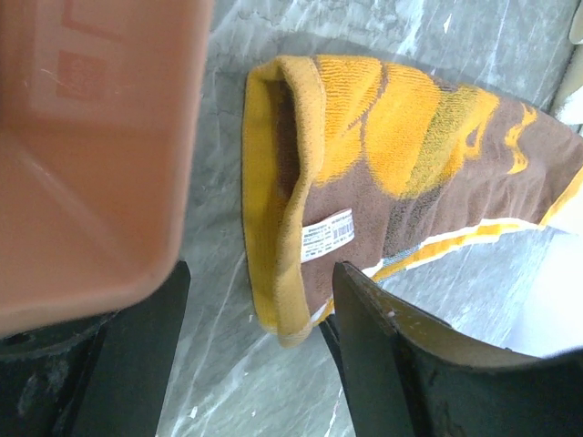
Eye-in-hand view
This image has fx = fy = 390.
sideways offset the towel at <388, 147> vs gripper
65 millimeters right.

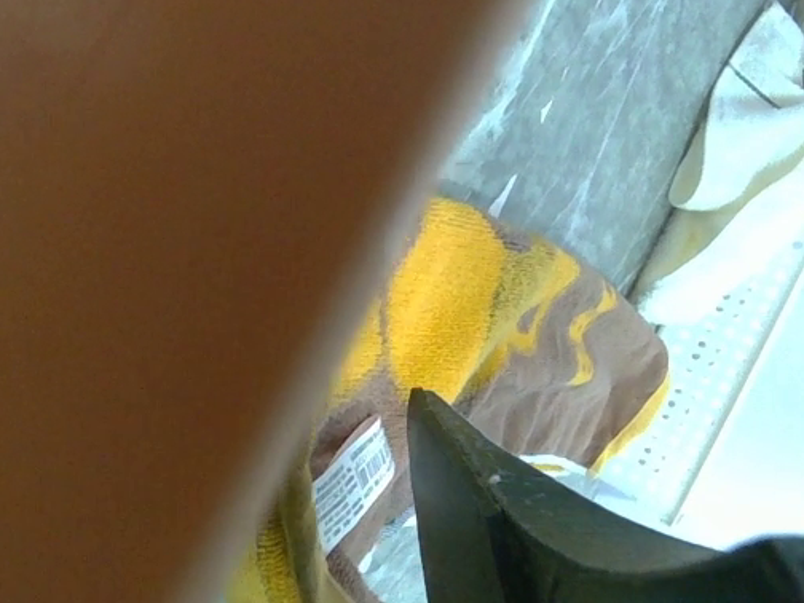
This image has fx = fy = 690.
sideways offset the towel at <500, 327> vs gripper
68 millimeters right.

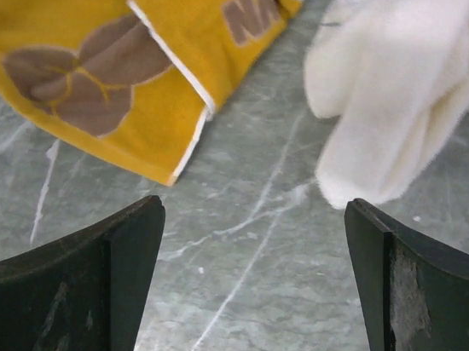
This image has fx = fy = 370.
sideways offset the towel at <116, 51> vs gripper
124 millimeters left.

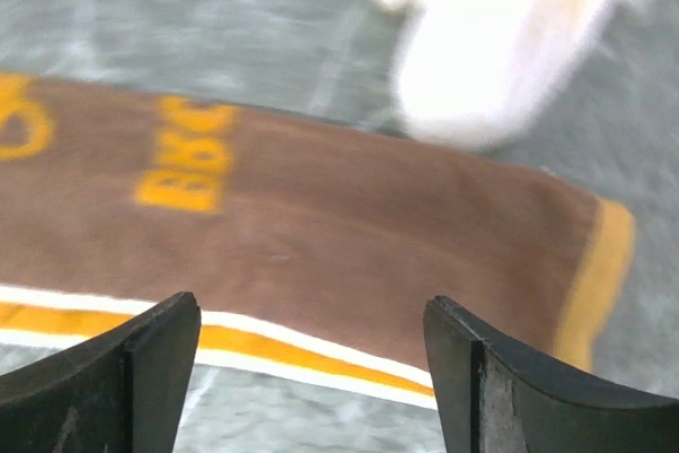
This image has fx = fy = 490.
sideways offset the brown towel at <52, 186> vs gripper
132 millimeters left.

